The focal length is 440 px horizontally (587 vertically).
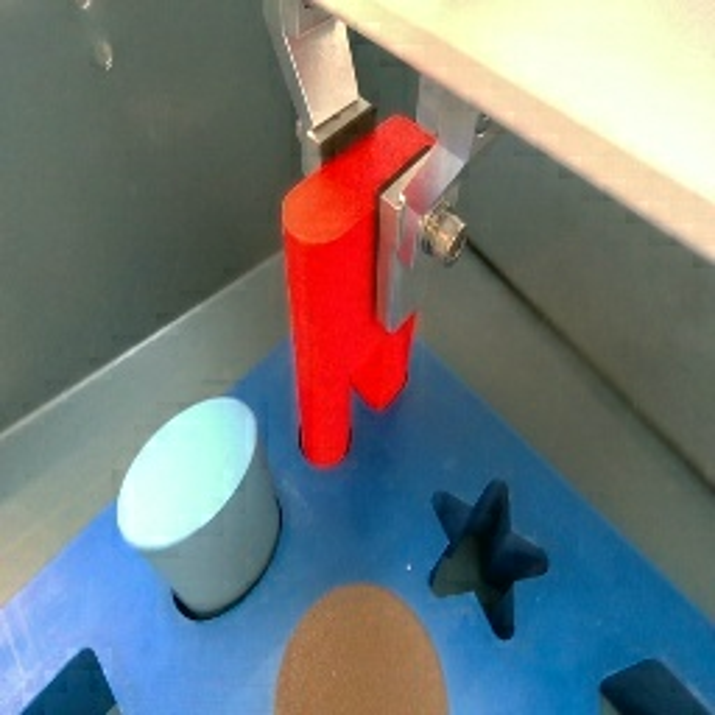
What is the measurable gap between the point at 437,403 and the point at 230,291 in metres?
0.16

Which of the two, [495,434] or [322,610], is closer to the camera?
[322,610]

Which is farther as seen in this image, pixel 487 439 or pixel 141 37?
pixel 141 37

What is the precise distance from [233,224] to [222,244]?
1.2 cm

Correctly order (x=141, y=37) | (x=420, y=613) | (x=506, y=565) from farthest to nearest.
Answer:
(x=141, y=37) → (x=506, y=565) → (x=420, y=613)

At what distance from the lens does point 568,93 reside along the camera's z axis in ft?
0.21

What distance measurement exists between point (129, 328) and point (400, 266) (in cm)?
20.1

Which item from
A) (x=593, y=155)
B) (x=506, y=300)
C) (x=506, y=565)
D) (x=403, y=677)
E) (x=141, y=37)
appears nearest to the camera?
(x=593, y=155)

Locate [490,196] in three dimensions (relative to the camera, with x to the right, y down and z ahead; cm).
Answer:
(9.6, -8.2, 29.7)

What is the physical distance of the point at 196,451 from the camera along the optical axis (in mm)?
128

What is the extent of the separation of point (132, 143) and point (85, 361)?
100mm

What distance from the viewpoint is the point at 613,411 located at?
25.0cm

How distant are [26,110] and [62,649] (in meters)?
0.17

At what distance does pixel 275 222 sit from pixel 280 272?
0.03 m

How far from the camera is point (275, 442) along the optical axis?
7.33 inches

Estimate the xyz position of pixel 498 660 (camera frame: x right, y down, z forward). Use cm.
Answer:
(5.1, 7.8, 14.9)

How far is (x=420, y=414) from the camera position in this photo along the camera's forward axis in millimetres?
192

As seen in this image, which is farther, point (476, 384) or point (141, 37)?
point (476, 384)

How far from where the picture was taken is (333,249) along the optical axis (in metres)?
0.12

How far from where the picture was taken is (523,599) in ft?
0.52

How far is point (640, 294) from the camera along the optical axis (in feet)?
0.79

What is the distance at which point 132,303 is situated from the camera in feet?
0.85

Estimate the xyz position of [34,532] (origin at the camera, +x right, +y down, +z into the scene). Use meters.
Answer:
(-0.159, 0.066, 0.218)
